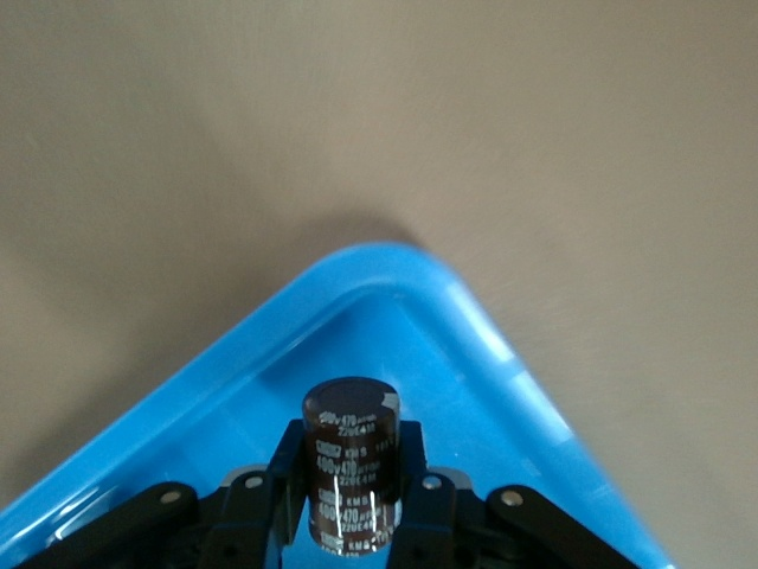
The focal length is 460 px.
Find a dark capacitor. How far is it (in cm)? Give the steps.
Location: (352, 468)
Opposite edges: (308, 469), (398, 464)
Span in the image = √((398 − 308)² + (469 − 464)²) = 90 px
Physical span ≈ 2.7 cm
Depth = focal length × physical span / span in the image = 460 × 2.7 / 90 = 13.8 cm
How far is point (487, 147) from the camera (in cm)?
17.4
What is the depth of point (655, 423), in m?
0.208
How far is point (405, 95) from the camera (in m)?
0.168
